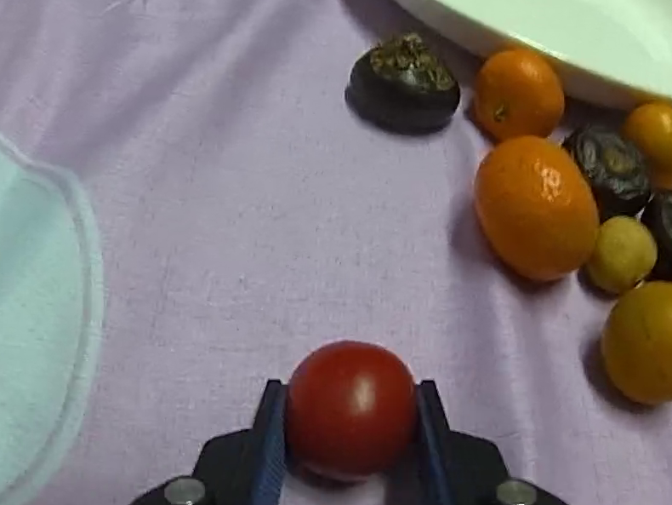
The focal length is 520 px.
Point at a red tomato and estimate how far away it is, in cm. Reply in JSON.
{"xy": [350, 409], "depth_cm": 10.6}
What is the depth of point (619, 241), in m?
0.156
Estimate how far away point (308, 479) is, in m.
0.115
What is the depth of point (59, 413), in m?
0.113
